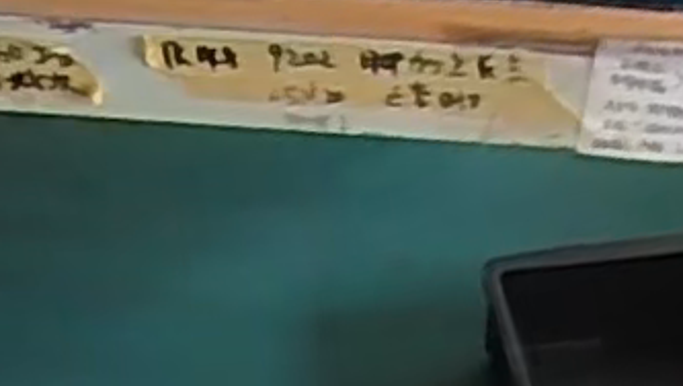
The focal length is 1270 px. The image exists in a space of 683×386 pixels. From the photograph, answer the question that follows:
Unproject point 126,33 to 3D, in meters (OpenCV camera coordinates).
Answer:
(-0.067, -0.049, 0.394)

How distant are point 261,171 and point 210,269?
0.255ft

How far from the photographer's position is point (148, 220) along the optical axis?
0.88 m

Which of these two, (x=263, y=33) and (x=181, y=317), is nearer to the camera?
(x=263, y=33)

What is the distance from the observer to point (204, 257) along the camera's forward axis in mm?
879

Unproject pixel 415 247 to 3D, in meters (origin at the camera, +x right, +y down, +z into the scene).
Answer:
(0.052, 0.038, 0.891)

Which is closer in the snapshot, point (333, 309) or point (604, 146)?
point (604, 146)

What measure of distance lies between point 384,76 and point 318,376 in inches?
19.94

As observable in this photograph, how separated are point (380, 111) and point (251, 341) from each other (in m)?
0.49

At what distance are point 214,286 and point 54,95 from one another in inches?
18.58

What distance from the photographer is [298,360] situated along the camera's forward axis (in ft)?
2.85

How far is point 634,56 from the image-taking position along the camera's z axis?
0.37 metres

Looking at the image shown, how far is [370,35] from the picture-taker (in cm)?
38.3

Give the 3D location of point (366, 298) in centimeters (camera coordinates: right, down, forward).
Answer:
(1.7, 7.4, 88.4)

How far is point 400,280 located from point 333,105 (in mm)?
495

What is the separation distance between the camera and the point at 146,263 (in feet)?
2.87

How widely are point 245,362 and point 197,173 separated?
13.7 centimetres

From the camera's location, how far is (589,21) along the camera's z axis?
0.37 meters

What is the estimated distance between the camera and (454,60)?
0.38 meters

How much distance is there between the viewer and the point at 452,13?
373 mm
